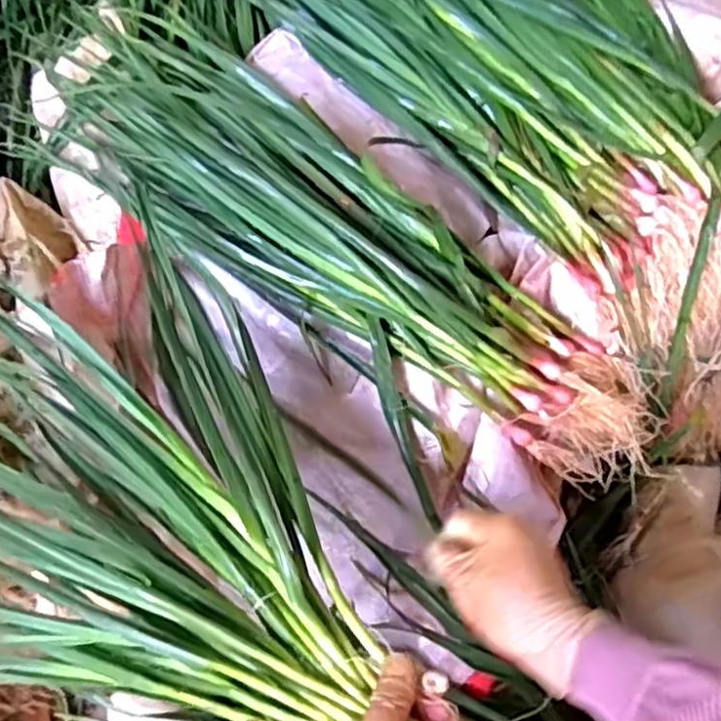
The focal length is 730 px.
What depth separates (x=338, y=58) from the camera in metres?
0.68

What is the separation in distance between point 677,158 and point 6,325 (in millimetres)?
556

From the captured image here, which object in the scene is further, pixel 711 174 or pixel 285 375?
pixel 285 375

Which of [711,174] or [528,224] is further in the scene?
[528,224]

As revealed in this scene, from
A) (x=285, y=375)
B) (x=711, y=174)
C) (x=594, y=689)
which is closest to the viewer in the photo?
(x=594, y=689)

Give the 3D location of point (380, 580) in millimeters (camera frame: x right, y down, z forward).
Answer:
(16, 185, 611)

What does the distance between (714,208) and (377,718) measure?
1.492 ft

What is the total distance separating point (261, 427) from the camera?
1.722 ft

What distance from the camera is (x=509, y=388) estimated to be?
59.3cm

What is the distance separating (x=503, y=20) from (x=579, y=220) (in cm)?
18.9

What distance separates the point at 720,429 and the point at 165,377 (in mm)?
545

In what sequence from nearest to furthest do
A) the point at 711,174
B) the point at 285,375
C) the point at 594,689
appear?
the point at 594,689 → the point at 711,174 → the point at 285,375

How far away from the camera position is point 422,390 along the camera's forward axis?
613 mm

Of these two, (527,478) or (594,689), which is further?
(527,478)

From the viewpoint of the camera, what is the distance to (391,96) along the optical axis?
0.67 m

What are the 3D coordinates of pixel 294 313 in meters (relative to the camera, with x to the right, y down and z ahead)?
(-0.058, -0.041, 0.642)

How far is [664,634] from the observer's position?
1.969 feet

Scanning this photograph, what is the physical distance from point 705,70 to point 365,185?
336mm

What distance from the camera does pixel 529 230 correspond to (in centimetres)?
66.0

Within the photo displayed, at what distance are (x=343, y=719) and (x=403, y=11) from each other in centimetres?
58.4

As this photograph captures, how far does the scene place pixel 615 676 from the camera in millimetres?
387

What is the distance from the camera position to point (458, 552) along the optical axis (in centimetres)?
46.9

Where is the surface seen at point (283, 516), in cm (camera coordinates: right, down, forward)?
(-5.2, 10.6, 49.3)
